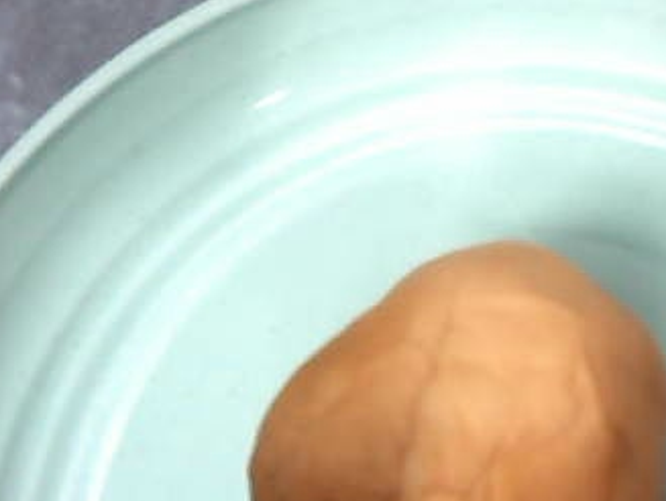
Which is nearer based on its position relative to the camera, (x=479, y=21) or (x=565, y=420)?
(x=565, y=420)

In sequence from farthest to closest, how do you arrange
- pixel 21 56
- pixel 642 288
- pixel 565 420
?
pixel 21 56 → pixel 642 288 → pixel 565 420

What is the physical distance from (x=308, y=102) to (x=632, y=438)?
8.5cm

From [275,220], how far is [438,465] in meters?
0.079

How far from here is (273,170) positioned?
158mm

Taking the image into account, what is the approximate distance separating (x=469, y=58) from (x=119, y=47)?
0.233 feet

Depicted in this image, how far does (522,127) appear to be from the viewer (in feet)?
0.490

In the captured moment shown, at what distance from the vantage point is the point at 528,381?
0.089 m

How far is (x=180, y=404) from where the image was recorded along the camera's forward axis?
0.522 feet

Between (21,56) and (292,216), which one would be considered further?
(21,56)

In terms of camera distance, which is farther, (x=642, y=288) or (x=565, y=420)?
(x=642, y=288)

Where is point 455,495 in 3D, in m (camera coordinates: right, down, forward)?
(0.011, 0.023, 0.084)

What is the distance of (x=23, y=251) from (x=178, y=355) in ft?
0.095

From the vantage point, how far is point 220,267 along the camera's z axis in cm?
16.0

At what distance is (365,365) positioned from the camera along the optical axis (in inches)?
3.79

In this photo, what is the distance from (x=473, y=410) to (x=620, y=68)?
7.5 centimetres

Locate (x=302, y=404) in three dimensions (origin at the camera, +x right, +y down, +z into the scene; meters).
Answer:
(-0.003, 0.016, 0.098)

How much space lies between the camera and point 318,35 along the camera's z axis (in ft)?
0.491

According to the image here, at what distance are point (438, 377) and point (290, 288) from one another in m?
0.068

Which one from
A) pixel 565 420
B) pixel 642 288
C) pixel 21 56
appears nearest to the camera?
pixel 565 420

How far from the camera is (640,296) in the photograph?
0.141 metres

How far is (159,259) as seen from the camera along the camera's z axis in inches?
6.34

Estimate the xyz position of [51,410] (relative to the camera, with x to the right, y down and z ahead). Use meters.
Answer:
(-0.047, 0.027, 0.161)
